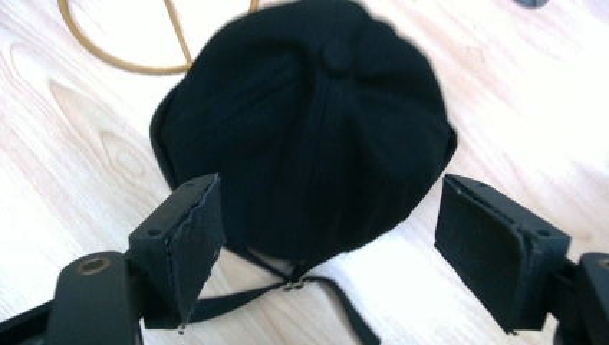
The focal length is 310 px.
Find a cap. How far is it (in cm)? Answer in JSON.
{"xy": [316, 130], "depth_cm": 14.4}
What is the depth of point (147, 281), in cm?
6.7
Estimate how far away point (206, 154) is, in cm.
17.2
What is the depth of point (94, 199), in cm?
22.3
